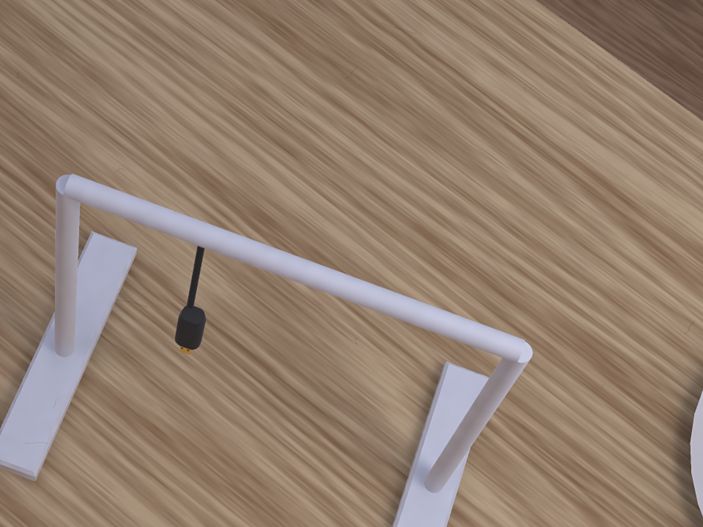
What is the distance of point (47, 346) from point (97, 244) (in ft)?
0.246

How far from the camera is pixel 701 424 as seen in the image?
0.994 metres

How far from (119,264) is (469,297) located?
224 mm

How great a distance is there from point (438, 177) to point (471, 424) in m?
0.255

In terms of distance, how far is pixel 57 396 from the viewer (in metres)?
0.938

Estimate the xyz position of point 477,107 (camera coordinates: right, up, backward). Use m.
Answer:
(0.087, 0.107, -1.095)

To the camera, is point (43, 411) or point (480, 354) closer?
point (43, 411)

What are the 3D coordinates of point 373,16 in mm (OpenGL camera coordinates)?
(16, 172, -1114)

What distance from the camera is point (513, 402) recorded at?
1000 mm

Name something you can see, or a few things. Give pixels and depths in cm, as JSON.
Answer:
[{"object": "plug", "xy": [190, 329], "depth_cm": 84.9}]

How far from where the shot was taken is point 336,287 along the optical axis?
0.772 m

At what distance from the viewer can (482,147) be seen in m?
1.080

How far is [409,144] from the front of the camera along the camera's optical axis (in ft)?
3.516

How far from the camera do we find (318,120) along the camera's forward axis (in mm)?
1068

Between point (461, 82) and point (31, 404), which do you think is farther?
point (461, 82)

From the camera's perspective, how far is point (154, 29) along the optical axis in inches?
42.46

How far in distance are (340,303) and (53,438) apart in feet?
0.655

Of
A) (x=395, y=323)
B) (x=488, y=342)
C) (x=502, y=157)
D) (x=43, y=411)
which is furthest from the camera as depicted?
(x=502, y=157)
